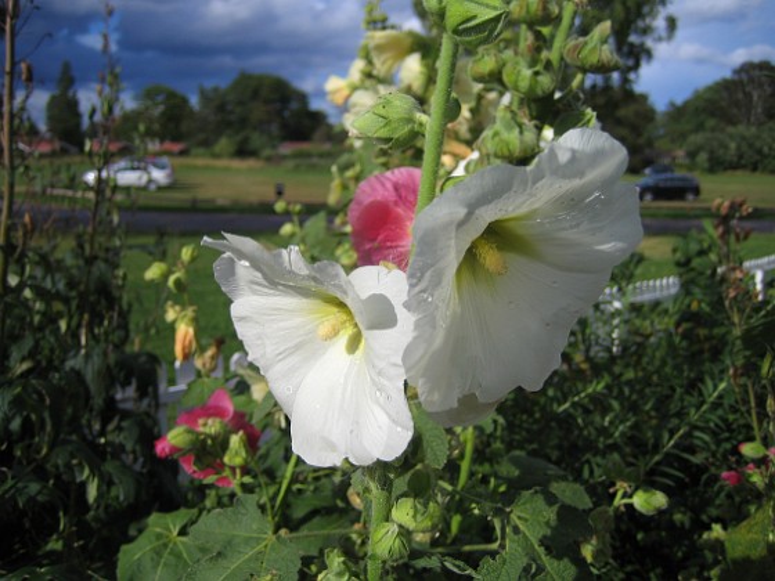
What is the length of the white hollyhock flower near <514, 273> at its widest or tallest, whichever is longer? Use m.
A ruler laid along the white hollyhock flower near <514, 273> would read about 0.111 meters.
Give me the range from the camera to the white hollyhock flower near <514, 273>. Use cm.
In this image, the depth of the white hollyhock flower near <514, 273> is roughly 41.8 centimeters.
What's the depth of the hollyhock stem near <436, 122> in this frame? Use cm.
Seen from the camera, the hollyhock stem near <436, 122> lies at a depth of 41.7 centimeters.
